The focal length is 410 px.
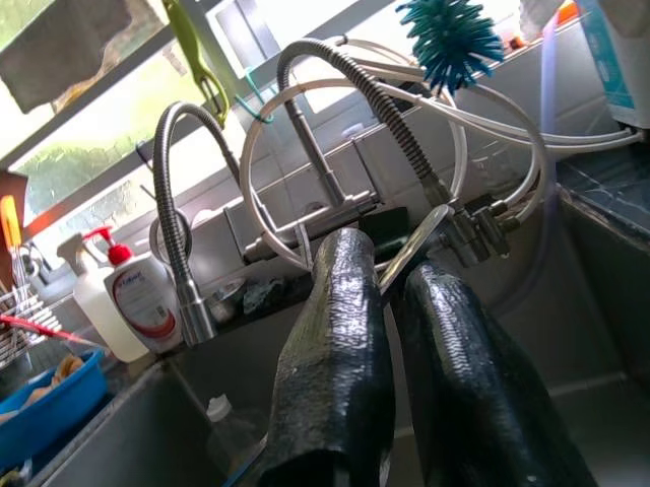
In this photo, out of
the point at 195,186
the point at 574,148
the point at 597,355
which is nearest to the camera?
the point at 574,148

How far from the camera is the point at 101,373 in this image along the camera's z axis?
1.610 ft

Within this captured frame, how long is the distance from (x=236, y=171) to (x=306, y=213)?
99mm

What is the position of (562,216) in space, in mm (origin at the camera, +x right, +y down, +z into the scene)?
(212, -20, 361)

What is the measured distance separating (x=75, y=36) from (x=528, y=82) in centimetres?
55.3

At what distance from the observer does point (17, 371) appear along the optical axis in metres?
0.592

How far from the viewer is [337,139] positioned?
1.804ft

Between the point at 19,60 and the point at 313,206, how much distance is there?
44.8 cm

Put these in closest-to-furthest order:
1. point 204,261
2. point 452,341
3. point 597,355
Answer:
point 452,341, point 597,355, point 204,261

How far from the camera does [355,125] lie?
0.531 m

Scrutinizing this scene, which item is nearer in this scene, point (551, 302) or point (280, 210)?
point (551, 302)

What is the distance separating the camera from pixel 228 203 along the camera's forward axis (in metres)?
0.574

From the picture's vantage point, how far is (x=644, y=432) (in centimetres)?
36.1

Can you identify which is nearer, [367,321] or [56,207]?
[367,321]

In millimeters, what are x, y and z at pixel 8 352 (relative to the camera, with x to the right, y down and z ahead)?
(-454, 163, 577)

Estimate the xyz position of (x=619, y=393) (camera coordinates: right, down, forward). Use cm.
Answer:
(29.3, 15.4, 40.1)

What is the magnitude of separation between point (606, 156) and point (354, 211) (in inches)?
9.45

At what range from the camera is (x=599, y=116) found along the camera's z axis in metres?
0.389

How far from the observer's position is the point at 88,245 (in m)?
0.579

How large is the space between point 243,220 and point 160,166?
0.626 ft

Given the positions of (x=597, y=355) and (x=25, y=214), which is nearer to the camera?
(x=597, y=355)

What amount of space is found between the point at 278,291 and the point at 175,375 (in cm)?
19.7

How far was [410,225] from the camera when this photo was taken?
473 mm
